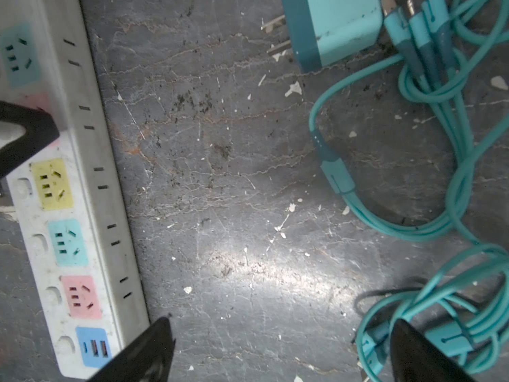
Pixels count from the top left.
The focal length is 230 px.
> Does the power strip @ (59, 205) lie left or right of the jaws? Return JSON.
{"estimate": "left"}
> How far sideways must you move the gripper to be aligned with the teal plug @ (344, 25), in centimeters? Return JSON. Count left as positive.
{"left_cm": -3.2}
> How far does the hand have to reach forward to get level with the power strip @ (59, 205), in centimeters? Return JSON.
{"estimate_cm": 9.4}
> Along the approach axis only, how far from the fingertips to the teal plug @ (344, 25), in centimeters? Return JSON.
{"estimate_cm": 7.2}
